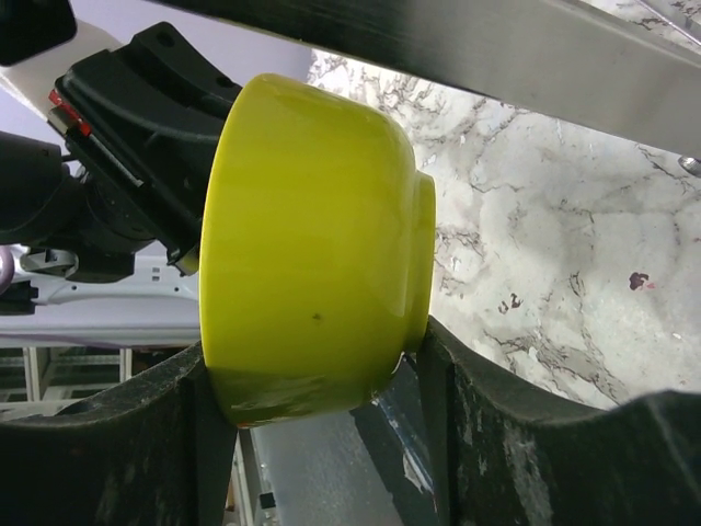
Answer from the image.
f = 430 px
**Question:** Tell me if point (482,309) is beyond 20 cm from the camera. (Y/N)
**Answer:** Y

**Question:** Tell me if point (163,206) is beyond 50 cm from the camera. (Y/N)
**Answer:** N

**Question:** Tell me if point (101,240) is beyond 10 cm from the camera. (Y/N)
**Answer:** Y

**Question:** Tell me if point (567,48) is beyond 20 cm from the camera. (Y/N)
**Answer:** N

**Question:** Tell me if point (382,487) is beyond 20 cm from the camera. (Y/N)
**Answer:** Y

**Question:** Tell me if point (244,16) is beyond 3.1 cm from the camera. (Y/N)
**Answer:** Y

